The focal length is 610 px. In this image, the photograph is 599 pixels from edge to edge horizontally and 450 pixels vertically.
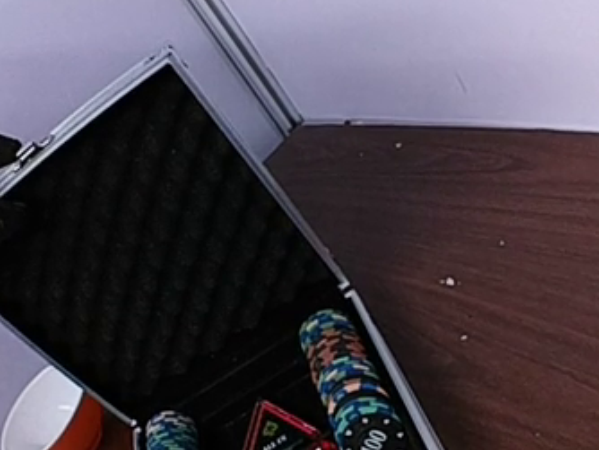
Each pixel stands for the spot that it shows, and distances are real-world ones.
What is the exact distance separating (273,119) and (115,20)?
0.253 meters

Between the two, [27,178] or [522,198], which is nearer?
[27,178]

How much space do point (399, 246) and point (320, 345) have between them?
0.447 feet

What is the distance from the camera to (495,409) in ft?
1.086

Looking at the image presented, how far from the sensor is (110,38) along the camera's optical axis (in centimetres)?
68.1

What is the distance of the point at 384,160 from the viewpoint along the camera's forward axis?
1.955 ft

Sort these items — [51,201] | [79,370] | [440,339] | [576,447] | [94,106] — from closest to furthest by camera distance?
[576,447]
[94,106]
[51,201]
[440,339]
[79,370]

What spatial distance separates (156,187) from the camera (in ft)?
1.192

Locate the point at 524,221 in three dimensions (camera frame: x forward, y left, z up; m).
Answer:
(0.432, -0.167, 0.003)

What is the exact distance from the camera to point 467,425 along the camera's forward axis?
335mm

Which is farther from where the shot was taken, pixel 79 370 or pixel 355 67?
pixel 355 67

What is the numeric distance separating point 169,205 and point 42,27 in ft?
1.290

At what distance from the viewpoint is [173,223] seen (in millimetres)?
381

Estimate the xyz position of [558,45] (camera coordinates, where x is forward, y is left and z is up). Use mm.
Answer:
(441, -204, 145)

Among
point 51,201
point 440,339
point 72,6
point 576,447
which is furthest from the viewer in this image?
point 72,6

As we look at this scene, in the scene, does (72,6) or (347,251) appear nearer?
(347,251)

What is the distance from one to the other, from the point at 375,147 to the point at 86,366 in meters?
0.361

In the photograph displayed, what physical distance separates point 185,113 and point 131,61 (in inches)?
16.01

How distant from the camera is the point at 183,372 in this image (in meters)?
0.447

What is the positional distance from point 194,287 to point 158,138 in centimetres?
11.6

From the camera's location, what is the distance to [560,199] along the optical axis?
16.69 inches

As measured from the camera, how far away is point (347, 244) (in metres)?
0.529

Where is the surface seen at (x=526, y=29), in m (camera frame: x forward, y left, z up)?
(0.453, -0.181, 0.160)
